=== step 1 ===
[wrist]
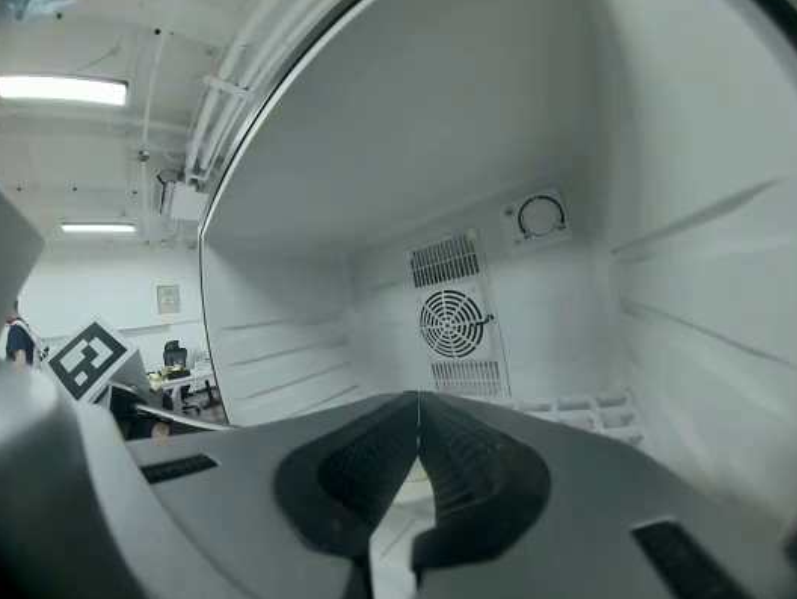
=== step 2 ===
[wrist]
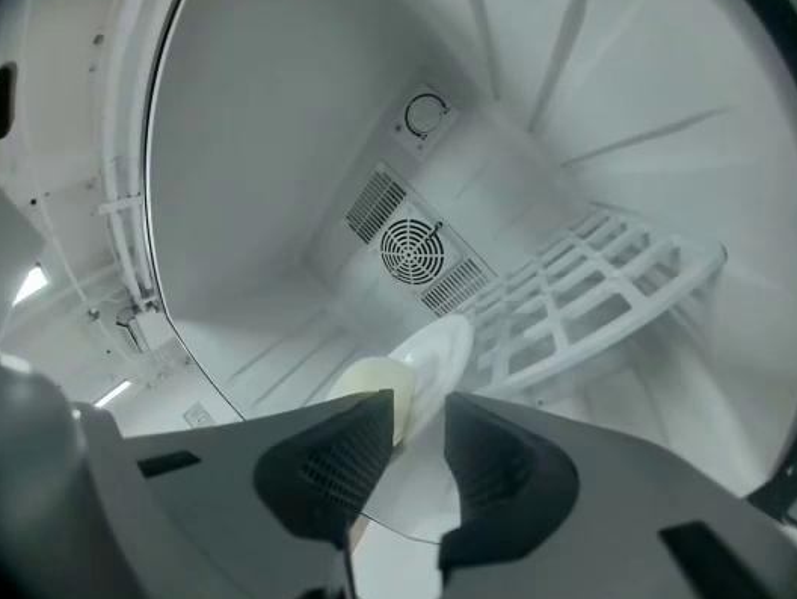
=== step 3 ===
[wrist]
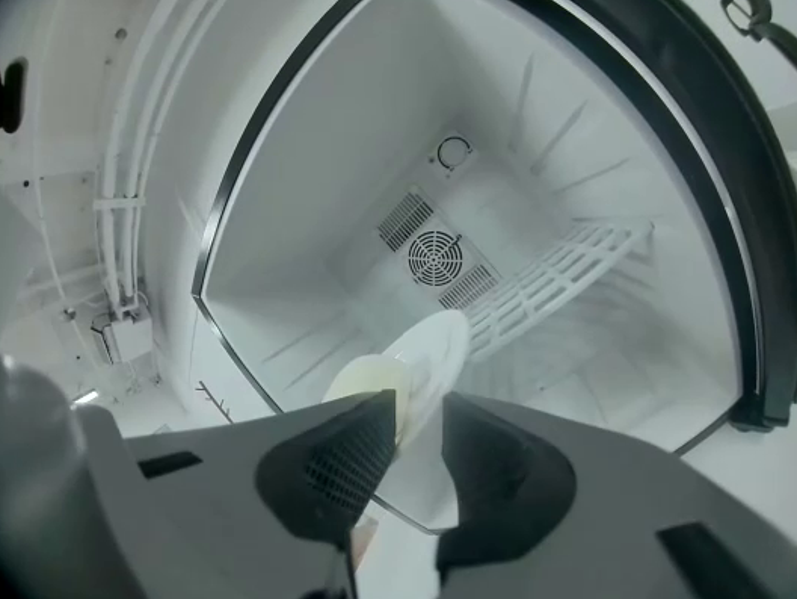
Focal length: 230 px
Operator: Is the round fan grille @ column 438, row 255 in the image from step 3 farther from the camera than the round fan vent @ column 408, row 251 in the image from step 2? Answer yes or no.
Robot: yes
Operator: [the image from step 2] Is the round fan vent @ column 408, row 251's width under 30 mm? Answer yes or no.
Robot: no
